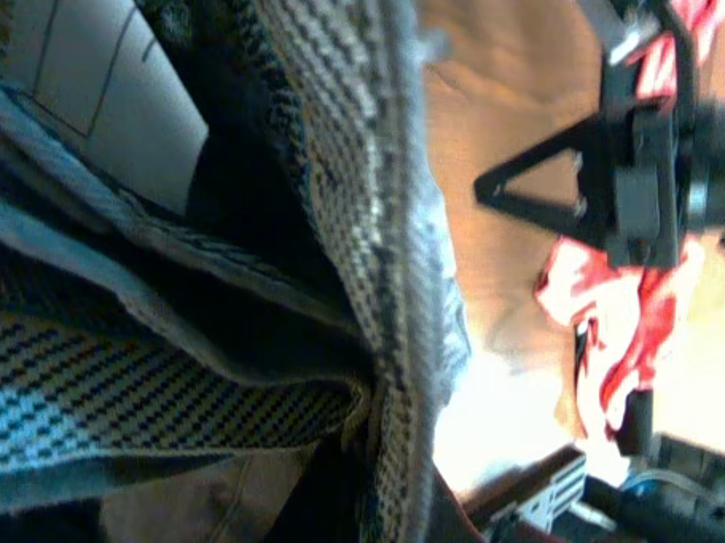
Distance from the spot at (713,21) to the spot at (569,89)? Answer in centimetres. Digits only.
32.8
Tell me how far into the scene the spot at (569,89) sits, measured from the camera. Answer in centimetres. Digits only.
52.1
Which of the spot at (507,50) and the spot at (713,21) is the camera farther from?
spot at (713,21)
